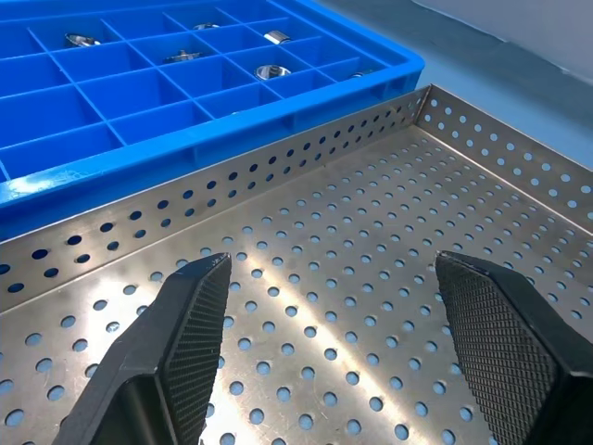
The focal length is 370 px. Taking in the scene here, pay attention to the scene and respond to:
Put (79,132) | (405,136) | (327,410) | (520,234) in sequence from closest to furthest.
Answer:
(327,410) < (79,132) < (520,234) < (405,136)

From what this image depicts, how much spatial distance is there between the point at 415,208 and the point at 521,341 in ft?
0.744

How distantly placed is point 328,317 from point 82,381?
5.04 inches

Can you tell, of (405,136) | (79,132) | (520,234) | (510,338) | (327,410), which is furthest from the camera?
(405,136)

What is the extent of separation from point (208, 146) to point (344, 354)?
0.148m

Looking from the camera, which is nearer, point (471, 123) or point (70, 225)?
point (70, 225)

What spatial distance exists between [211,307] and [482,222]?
26.2 centimetres

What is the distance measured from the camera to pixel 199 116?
0.889ft

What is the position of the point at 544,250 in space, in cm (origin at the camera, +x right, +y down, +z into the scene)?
(19.1, 2.3, 27.0)

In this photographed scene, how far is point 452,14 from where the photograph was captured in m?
0.583

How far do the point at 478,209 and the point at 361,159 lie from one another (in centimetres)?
10.3

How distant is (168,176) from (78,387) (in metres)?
0.121

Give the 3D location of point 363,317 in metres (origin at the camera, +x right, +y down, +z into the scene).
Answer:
(0.043, 0.057, 0.212)

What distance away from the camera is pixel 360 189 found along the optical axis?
293 millimetres

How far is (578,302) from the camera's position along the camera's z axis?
240 mm

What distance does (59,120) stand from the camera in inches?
10.32

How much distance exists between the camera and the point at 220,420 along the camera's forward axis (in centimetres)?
16.6

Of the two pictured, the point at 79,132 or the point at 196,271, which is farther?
the point at 79,132

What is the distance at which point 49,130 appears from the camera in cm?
26.1

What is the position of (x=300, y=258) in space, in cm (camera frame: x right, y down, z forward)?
(0.7, 2.5, 23.7)

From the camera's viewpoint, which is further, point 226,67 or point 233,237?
point 226,67

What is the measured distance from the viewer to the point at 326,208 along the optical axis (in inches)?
10.67

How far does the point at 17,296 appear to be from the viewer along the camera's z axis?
0.189 m
